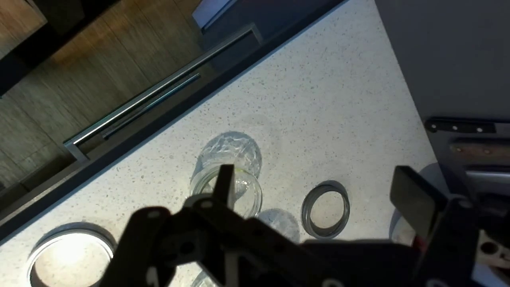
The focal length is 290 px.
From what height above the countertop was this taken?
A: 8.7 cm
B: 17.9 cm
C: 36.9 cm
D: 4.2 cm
C
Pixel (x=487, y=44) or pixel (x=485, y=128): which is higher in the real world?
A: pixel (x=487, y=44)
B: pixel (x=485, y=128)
A
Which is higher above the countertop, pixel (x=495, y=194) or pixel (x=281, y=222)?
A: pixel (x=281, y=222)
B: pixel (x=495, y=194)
B
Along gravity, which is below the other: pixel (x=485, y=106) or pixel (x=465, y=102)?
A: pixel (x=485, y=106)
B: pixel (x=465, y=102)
B
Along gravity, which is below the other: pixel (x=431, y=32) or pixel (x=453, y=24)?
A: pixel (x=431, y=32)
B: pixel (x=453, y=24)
A
